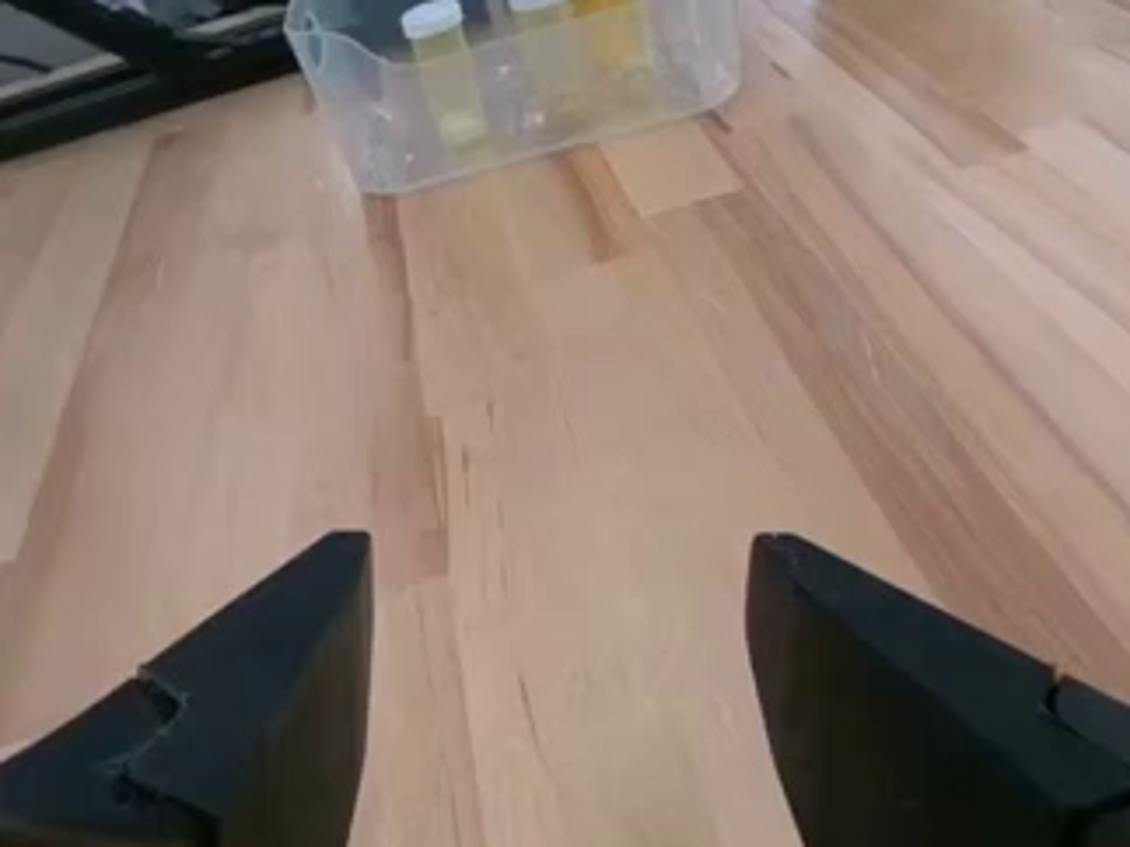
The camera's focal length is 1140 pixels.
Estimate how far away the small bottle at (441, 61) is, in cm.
49.1
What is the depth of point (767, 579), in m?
0.103
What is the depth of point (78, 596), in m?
0.345
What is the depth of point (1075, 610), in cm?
24.9
